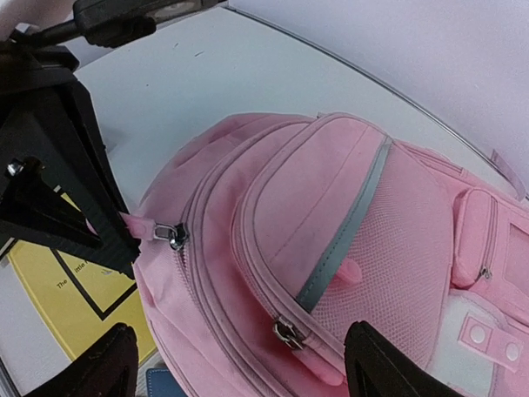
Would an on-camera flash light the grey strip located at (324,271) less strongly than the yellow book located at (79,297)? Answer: no
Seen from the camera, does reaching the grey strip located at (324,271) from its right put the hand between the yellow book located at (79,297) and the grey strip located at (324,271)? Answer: no
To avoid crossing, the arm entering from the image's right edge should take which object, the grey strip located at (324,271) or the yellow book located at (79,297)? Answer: the grey strip
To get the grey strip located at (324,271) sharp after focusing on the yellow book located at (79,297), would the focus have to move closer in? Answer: yes
